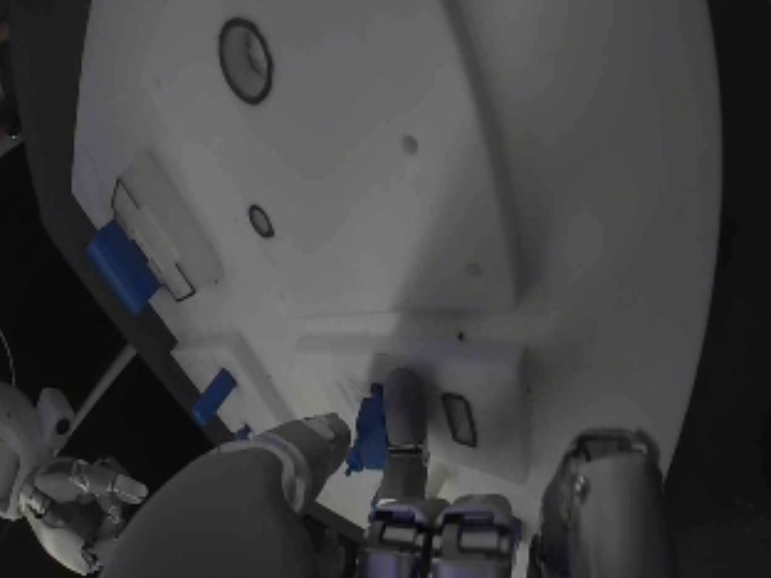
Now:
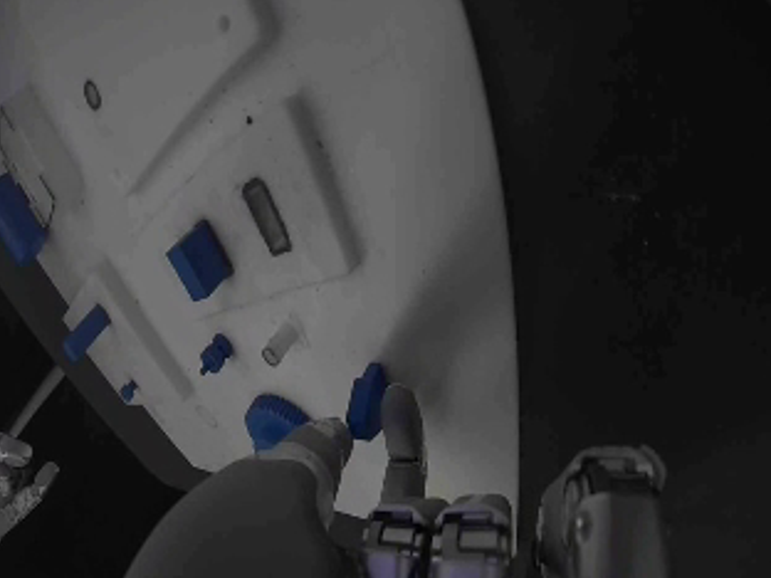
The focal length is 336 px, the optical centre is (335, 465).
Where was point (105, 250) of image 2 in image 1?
[238, 327]
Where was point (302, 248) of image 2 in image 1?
[490, 455]
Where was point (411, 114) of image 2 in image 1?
[619, 412]
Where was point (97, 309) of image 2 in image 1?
[223, 373]
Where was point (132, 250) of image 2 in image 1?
[276, 343]
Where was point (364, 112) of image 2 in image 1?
[581, 390]
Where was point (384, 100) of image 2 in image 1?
[602, 392]
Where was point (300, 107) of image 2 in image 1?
[524, 360]
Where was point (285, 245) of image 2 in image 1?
[473, 445]
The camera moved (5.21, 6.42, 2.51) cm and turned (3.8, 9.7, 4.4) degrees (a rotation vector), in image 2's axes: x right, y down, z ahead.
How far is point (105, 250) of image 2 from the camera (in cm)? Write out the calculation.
Same point in image 1: (238, 327)
Lens distortion: too large to triangulate
Depth by eye ≈ 18.3 cm
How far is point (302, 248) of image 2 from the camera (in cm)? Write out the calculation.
Same point in image 1: (490, 455)
Lens distortion: too large to triangulate
Depth by eye ≈ 11.1 cm
